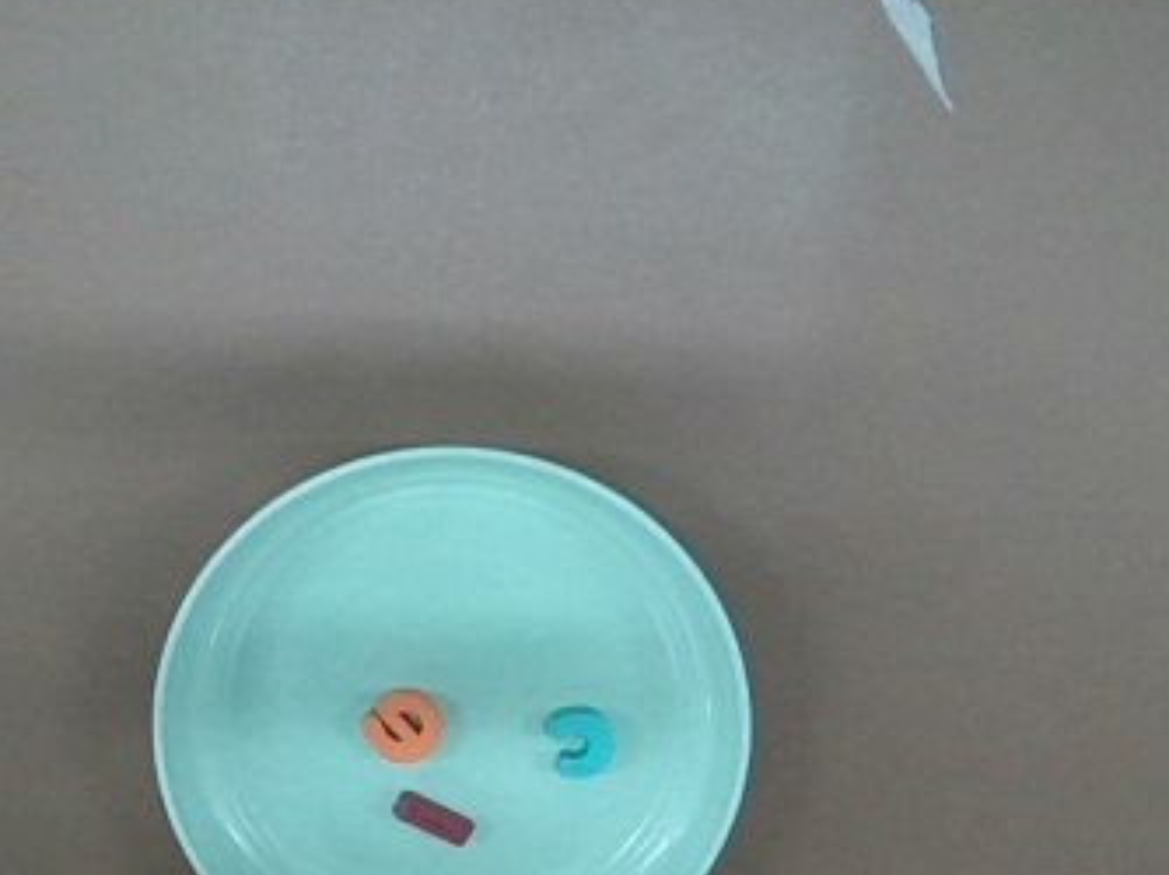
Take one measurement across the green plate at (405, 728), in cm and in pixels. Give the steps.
Real span ≈ 19.7 cm
Edge pixels: (155, 728), (750, 728)
Span in the image = 750 - 155 = 595 px
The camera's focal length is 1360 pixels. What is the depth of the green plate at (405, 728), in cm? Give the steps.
Depth = focal length * real span / span in the image = 1360 * 19.7 / 595 = 45.0 cm
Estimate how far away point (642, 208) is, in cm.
43.7
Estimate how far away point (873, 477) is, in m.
0.457
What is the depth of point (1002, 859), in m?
0.487
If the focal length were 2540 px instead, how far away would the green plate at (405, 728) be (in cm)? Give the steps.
Depth = focal length * real span / span in the image = 2540 * 19.7 / 595 = 84.1 cm
